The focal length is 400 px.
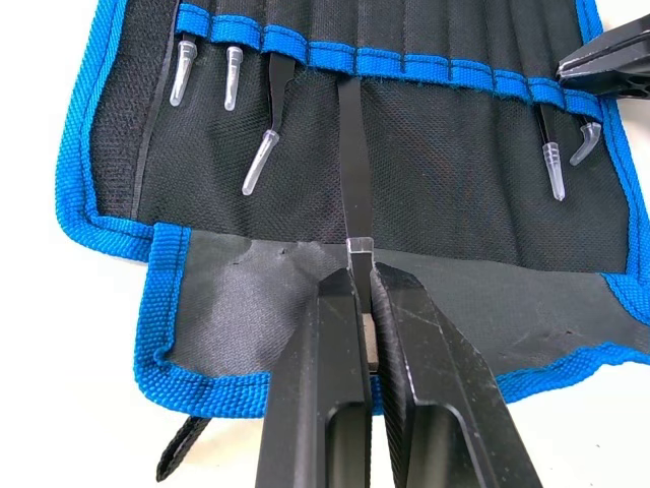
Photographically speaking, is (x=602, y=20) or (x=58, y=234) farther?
(x=602, y=20)

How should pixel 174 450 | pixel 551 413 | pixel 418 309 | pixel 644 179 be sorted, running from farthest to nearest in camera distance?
pixel 644 179, pixel 551 413, pixel 174 450, pixel 418 309

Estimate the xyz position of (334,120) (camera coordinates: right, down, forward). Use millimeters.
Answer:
(3, -43, 140)

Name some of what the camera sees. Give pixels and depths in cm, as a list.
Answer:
- strap (182, 454): 10.0 cm
- tweezers (354, 163): 13.0 cm

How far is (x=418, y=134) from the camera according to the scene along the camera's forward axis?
0.481 ft

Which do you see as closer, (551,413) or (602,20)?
(551,413)

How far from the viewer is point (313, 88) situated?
142 millimetres

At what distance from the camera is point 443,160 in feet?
0.477

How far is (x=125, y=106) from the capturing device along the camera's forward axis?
0.398 ft

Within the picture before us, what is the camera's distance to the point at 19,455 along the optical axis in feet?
0.309

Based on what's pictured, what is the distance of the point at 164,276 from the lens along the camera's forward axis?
10.8 cm

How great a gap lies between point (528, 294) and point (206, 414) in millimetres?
113

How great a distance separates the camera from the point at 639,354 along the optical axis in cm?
14.0

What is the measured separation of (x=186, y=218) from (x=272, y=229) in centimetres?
2.5

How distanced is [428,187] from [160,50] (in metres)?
0.101

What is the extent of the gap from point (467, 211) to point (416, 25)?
0.078 metres

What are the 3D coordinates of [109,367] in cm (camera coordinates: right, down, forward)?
(-5.5, 3.2, 10.2)

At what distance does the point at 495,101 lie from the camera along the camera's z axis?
6.50 inches
